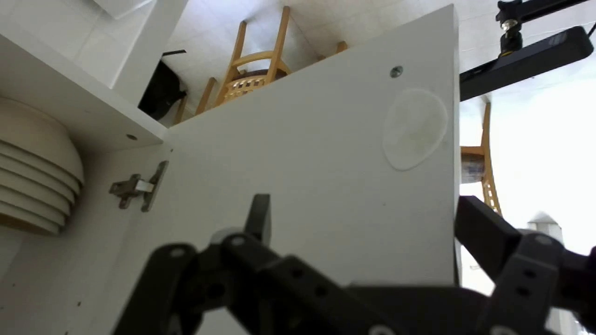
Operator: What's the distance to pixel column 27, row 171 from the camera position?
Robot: 0.409 metres
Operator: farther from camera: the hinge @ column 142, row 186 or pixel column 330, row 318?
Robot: the hinge @ column 142, row 186
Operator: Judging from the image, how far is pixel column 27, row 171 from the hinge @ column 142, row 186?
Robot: 0.134 metres
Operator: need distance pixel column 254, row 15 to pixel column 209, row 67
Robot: 0.670 metres
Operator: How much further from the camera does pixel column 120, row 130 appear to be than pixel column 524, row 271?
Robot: 0.369 metres
